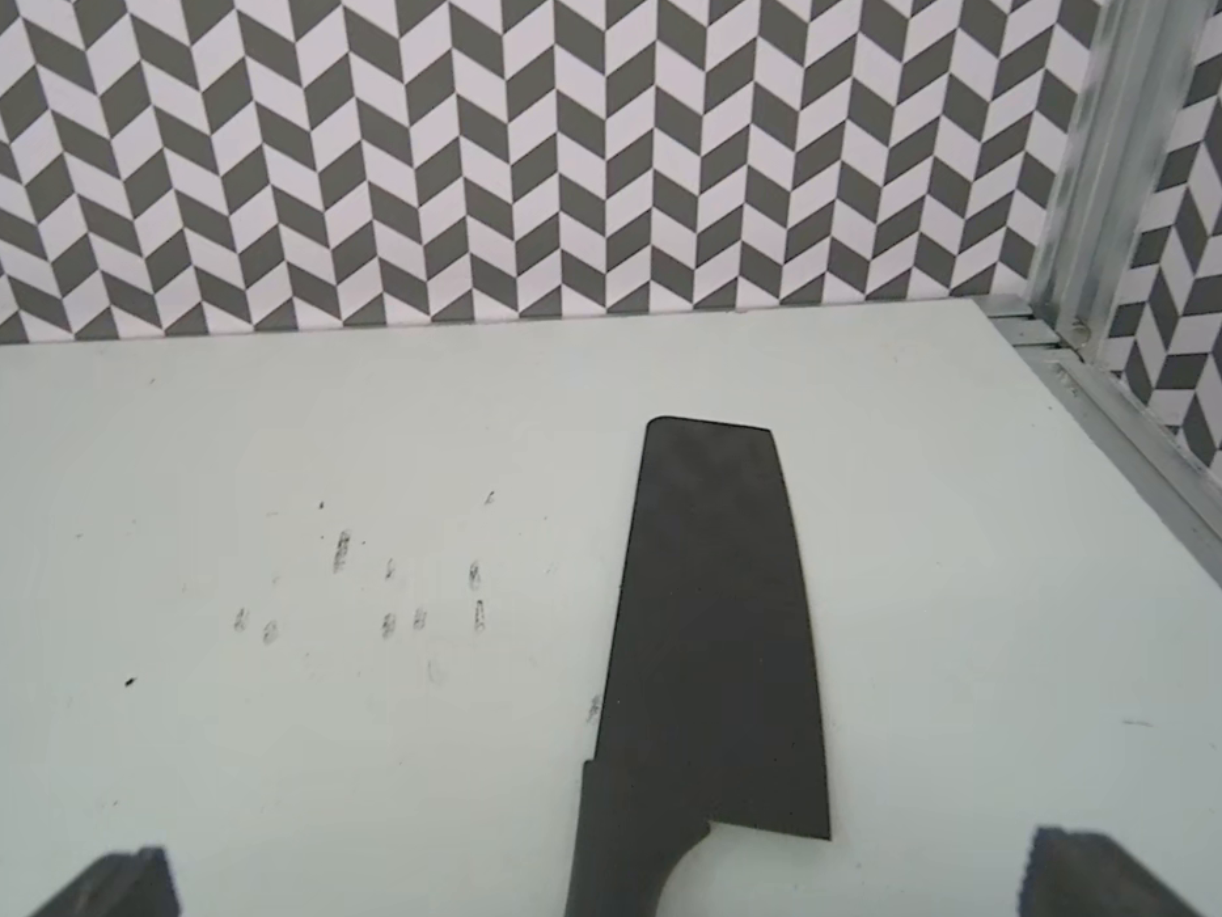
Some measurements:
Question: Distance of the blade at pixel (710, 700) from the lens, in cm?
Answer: about 26.5 cm

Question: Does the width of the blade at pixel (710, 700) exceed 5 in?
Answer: no

